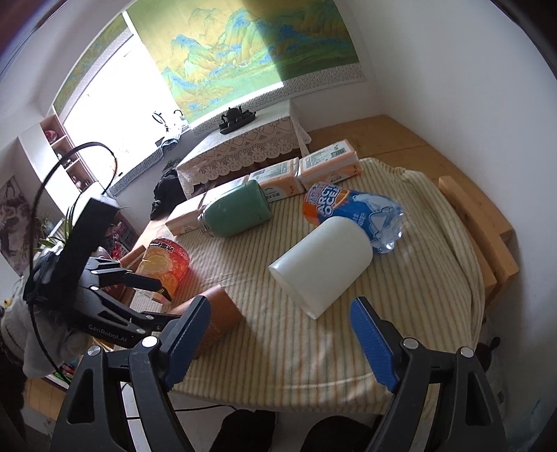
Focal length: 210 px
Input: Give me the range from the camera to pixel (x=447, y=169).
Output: Around 69.8 centimeters.
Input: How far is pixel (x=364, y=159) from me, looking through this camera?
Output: About 39.7 centimeters.
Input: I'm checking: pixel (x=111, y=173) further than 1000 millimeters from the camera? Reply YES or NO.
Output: YES
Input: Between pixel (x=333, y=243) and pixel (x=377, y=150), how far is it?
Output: Just about 103.9 centimeters.
